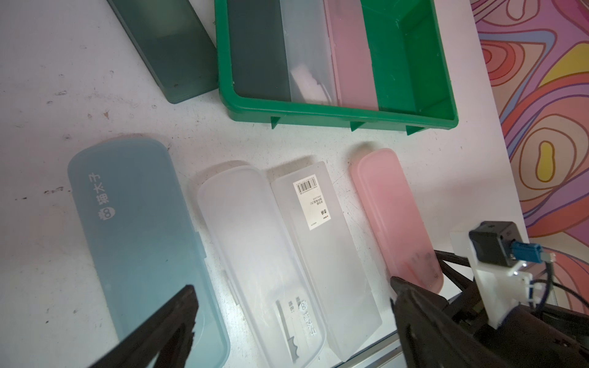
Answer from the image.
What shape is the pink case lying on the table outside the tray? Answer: It is a long rectangle with rounded corners.
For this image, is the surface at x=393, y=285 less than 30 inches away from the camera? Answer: Yes.
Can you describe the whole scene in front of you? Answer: Several long plastic cases in blue, frosted clear, pink and dark green lie on a scuffed white table. A green tray at the top holds more cases side by side, and a colourful swirling pattern fills the upper right. Dark gripper parts show along the bottom, with a small black device and cables at the lower right.
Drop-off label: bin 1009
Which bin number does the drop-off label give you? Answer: Bin 1009
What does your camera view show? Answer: It shows a white table with long plastic cases laid out near a green tray that holds several more.
